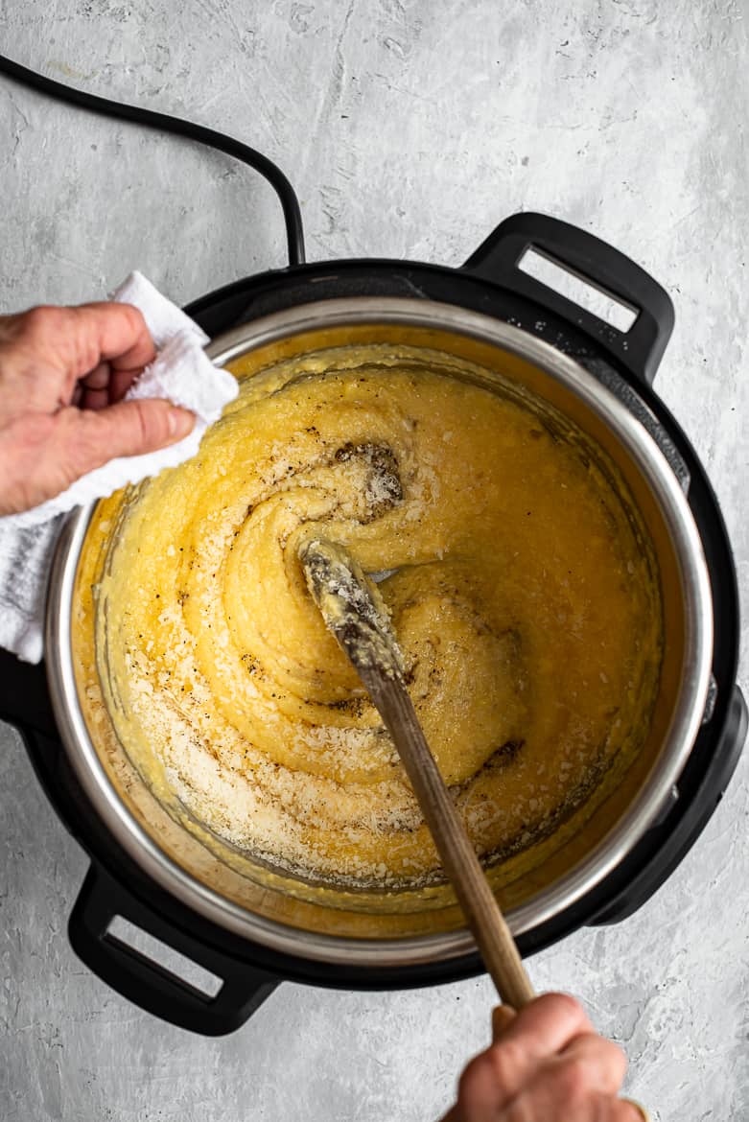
the depth at the wooden spoon handle near (451, 843)?
Answer:
18.6 inches
does the pot handle near (589, 270) exceed 10 inches in distance from the camera
Reply YES or NO.
Answer:
YES
Is the stainless steel inner pot near (436, 908) less than 10 inches out from the lens? Reply YES or NO.
Answer:
NO
The wooden spoon is it farther from camera than point (0, 7)? Reply YES or NO.
Answer:
NO
is point (23, 905) closer than 34 inches to the camera
Reply YES or NO.
Answer:
YES
